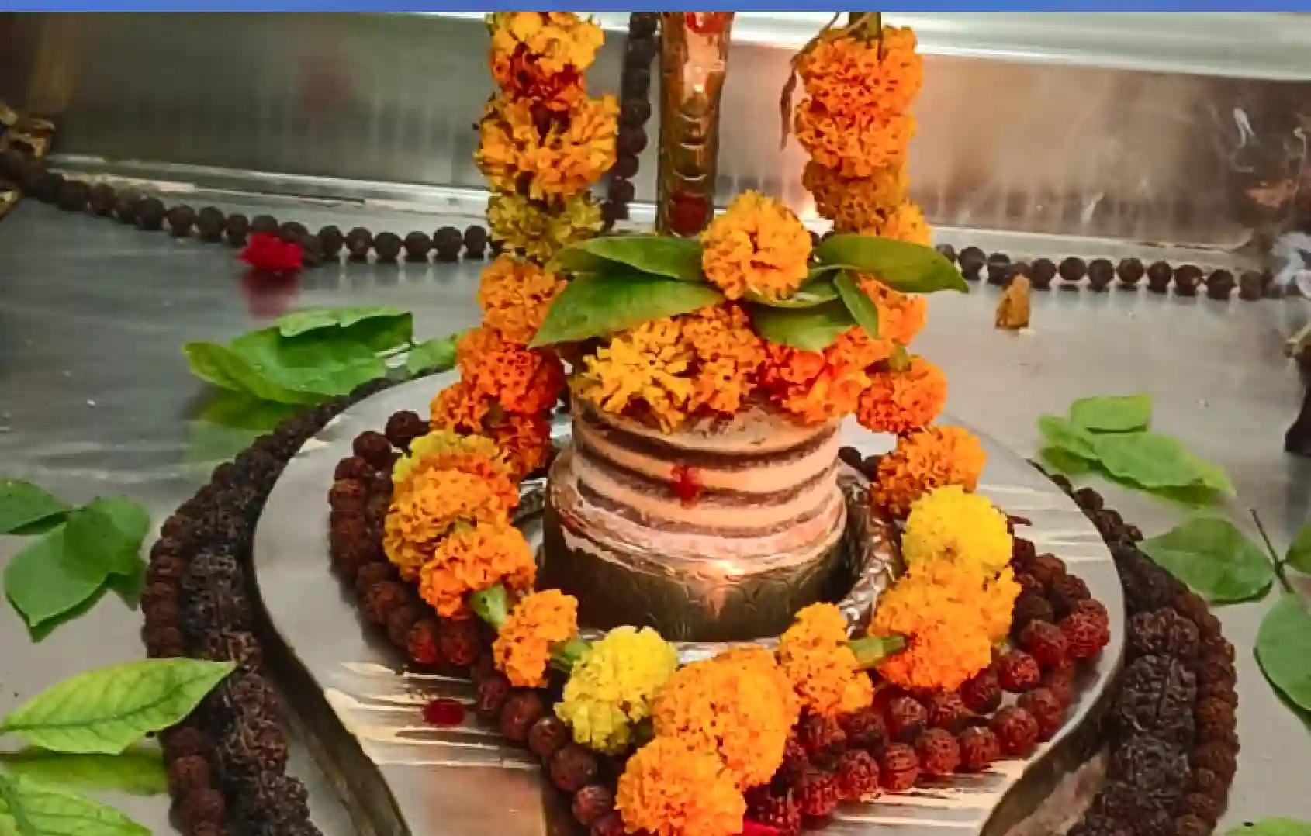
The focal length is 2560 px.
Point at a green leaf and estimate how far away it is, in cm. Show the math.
Location: (617, 304)
Edge pixels: (541, 324), (716, 290)
Span in the image = √((716 − 541)² + (324 − 290)²) = 178 px
True span ≈ 6.6 cm
Depth = focal length × true span ÷ span in the image = 2560 × 6.6 ÷ 178 = 94.9 cm
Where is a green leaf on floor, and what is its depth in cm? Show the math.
Location: (1213, 560)
Edge pixels: (1143, 540), (1273, 581)
Span in the image = √((1273 − 1143)² + (581 − 540)²) = 136 px
True span ≈ 6.3 cm
Depth = focal length × true span ÷ span in the image = 2560 × 6.3 ÷ 136 = 118.6 cm
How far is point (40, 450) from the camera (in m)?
1.24
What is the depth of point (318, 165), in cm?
153.2
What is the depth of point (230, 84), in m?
1.49
